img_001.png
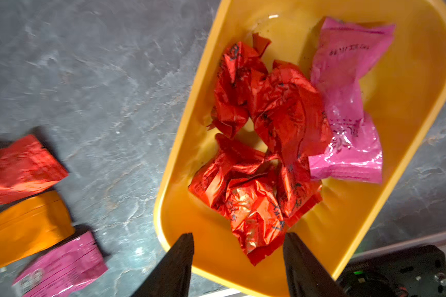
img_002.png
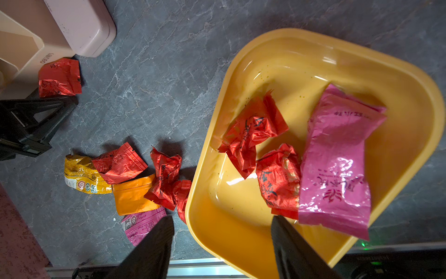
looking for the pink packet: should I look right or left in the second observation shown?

Right

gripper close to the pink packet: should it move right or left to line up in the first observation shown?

Right

